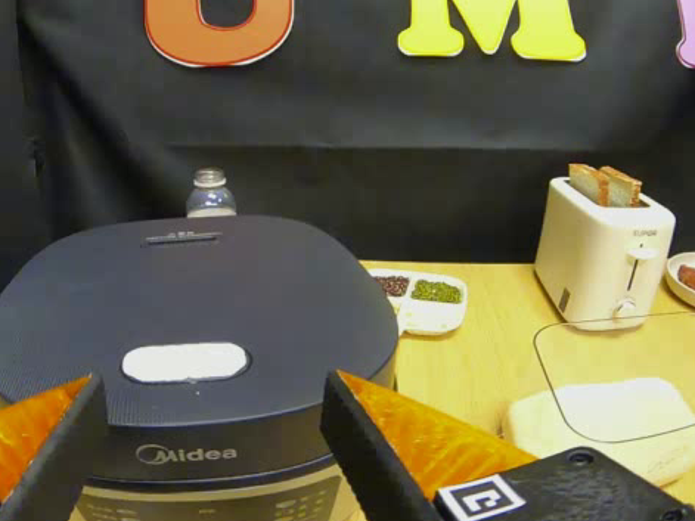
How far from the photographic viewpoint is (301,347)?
0.207 meters

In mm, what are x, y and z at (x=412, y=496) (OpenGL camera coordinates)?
(17, -58, -90)

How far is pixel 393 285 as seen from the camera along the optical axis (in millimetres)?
651

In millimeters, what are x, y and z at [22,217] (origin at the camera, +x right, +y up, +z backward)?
(-626, 73, -758)

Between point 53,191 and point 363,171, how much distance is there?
61.4cm

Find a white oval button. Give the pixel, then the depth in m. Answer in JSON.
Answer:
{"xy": [185, 362], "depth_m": 0.189}

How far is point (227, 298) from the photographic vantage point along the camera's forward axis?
0.239 m

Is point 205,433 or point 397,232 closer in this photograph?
point 205,433

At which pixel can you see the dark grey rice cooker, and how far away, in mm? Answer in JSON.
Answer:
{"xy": [191, 295], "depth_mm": 237}

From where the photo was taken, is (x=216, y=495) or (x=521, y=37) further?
(x=521, y=37)

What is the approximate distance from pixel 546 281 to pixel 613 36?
0.483 metres

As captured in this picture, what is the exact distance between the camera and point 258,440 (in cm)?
16.8

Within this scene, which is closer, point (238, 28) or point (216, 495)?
point (216, 495)

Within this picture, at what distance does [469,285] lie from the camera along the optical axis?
671mm

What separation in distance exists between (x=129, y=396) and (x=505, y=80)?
743 millimetres

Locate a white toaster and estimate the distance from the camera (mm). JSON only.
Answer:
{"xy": [604, 251], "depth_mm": 457}

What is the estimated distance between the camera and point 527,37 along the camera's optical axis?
2.174ft

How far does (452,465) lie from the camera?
0.340ft

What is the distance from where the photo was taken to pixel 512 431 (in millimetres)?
343

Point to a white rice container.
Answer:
[604, 424]

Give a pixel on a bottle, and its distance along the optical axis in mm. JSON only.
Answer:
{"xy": [210, 192], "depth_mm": 508}

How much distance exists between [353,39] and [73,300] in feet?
2.150
